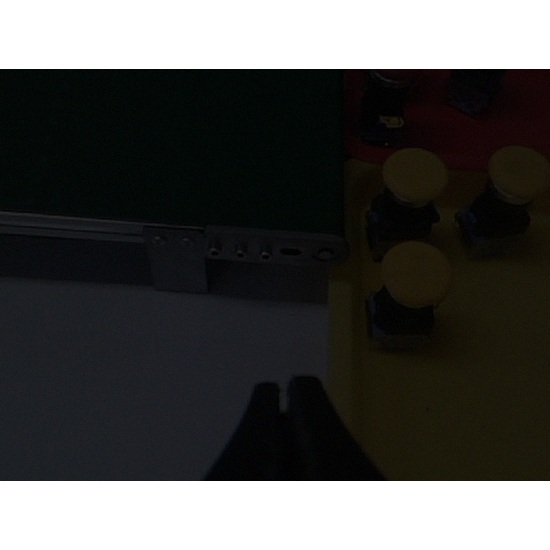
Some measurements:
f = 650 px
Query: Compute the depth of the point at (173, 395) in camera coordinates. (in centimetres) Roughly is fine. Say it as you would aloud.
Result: thirty-eight centimetres
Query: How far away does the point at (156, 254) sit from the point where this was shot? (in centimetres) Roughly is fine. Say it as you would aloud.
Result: thirty-seven centimetres
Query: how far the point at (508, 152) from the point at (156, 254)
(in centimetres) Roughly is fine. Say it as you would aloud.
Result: twenty-one centimetres
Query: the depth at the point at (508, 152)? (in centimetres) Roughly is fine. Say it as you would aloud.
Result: thirty-eight centimetres
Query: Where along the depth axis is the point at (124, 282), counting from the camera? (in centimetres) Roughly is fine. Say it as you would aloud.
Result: forty-one centimetres
